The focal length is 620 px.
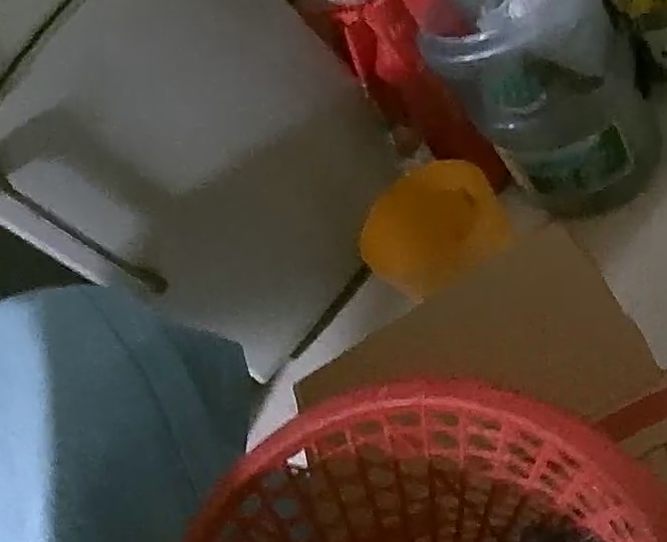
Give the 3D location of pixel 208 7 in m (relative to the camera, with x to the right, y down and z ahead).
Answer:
(-0.191, -0.394, 0.842)

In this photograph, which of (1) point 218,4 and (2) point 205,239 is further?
(2) point 205,239

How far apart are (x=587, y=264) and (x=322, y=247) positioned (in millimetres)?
742

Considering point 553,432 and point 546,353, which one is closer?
point 553,432

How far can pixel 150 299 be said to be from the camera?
938 millimetres

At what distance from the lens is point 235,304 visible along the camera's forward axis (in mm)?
1028

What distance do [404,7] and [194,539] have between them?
844 mm

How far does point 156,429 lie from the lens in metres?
0.314

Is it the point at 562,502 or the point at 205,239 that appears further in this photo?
the point at 205,239

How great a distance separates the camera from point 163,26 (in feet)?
2.681

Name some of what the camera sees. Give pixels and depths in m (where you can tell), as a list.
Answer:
- white fridge (45,63): 0.748 m
- water jug (547,83)
- basket (427,425): 0.222 m
- yellow tub (432,219): 0.853 m

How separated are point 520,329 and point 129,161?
2.216 feet

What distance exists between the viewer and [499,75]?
75.3 cm

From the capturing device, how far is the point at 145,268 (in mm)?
918

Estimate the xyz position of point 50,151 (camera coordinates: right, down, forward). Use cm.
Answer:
(-39.0, -18.5, 78.9)

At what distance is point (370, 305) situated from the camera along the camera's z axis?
3.574 ft

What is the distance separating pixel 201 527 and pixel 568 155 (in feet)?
2.413

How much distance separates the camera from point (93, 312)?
15.55 inches
